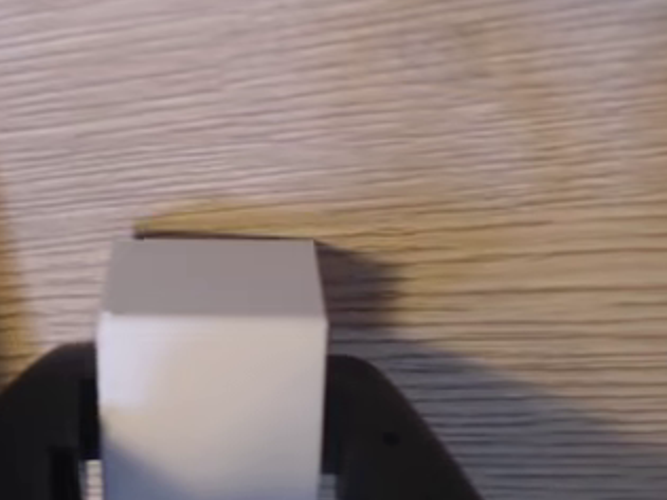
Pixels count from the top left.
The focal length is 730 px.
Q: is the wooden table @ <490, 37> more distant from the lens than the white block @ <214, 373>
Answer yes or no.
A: yes
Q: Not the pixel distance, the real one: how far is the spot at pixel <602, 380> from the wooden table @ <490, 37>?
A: around 6.3 cm
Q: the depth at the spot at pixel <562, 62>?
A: around 13.5 cm
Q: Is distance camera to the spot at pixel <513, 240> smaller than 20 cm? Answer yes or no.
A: yes
